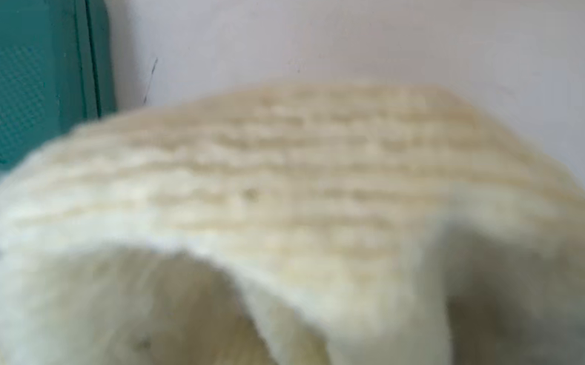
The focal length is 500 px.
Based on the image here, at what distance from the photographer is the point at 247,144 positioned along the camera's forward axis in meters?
0.060

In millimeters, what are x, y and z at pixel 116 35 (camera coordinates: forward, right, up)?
(412, -143, 114)

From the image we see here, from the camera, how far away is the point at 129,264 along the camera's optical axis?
0.068 metres

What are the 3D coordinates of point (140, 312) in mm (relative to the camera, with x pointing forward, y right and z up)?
(72, -20, -16)

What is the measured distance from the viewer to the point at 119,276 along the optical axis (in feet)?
0.224

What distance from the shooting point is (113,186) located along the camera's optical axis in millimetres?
61

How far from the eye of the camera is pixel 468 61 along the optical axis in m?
0.301

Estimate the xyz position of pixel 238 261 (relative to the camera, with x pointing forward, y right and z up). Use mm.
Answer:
(61, -6, -8)

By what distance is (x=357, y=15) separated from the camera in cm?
33.2

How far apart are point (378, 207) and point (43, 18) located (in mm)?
382

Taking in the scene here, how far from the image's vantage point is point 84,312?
0.069 meters

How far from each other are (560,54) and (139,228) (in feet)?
0.964

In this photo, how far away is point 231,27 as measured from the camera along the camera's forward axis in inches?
14.57

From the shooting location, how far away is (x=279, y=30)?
354mm
